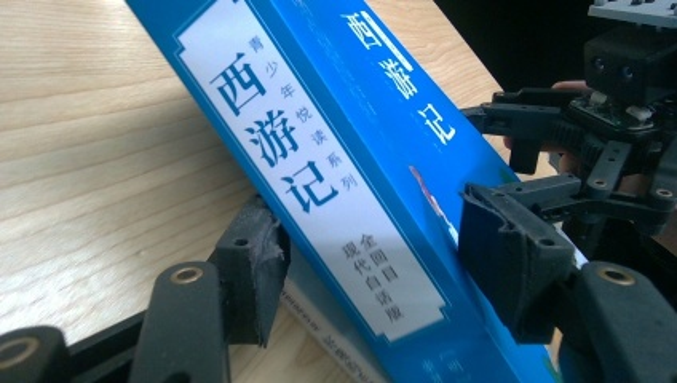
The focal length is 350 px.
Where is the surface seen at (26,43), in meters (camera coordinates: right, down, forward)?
(-0.116, -0.055, 0.128)

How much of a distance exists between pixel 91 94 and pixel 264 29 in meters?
0.10

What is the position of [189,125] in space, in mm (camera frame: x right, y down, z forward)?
(-66, -29, 153)

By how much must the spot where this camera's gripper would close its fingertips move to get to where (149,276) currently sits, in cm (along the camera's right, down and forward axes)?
(-7.3, 2.1, 0.2)

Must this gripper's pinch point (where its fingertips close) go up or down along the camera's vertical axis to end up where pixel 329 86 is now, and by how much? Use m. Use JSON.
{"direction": "up", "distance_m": 0.032}

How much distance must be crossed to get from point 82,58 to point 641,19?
0.26 metres

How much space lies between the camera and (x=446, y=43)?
0.42 metres

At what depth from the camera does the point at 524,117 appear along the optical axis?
0.22m

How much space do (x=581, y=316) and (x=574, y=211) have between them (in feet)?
0.38

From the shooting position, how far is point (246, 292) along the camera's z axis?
0.07m

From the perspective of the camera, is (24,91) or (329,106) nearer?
(329,106)

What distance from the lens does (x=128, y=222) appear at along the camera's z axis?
12.0cm

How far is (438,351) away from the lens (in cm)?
8.5

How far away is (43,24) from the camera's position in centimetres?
13.6

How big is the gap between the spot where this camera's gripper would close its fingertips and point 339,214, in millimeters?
31

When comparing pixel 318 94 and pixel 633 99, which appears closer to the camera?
pixel 318 94

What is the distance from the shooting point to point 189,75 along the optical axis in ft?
0.28

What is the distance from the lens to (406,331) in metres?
0.09

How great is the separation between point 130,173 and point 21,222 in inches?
1.36

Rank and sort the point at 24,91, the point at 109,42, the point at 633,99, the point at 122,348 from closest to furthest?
the point at 122,348 < the point at 24,91 < the point at 109,42 < the point at 633,99

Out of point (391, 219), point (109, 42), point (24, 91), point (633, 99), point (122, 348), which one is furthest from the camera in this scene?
point (633, 99)

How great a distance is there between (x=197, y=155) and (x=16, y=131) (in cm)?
5.7

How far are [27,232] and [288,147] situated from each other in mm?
86

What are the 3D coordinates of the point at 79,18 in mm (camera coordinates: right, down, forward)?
(-110, -73, 146)

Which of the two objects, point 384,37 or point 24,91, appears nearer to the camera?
point 24,91

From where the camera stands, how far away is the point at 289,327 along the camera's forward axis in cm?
13.6

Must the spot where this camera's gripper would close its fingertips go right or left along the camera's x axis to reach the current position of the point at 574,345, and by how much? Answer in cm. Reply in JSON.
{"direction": "right", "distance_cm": 3.4}
